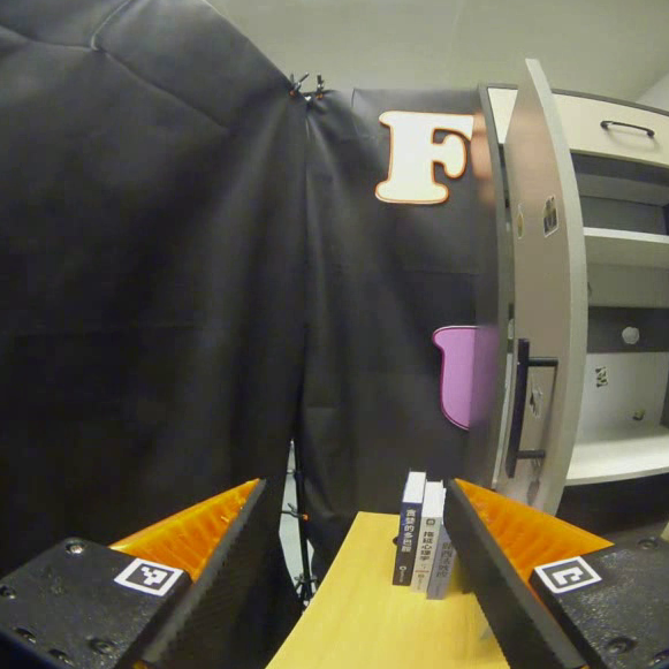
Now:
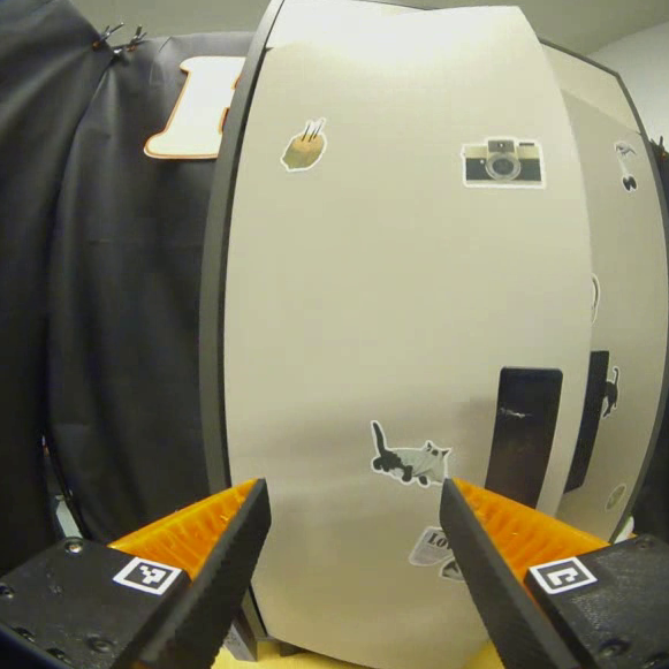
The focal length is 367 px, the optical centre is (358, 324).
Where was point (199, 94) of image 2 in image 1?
[405, 148]
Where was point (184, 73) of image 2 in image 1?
[386, 126]
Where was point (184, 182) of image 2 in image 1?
[410, 221]
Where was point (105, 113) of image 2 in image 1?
[322, 157]
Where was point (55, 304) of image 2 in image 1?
[311, 314]
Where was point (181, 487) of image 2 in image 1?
[403, 462]
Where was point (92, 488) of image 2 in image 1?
[326, 461]
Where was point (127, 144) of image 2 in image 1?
[349, 186]
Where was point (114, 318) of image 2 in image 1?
[360, 325]
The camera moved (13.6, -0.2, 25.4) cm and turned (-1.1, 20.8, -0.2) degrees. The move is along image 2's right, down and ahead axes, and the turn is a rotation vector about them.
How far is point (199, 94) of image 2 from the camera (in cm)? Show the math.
In image 1: (405, 148)
Lens distortion: too large to triangulate
Estimated depth ~ 53.4 cm
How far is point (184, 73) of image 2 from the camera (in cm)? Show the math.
In image 1: (386, 126)
Lens distortion: too large to triangulate
Estimated depth ~ 52.3 cm
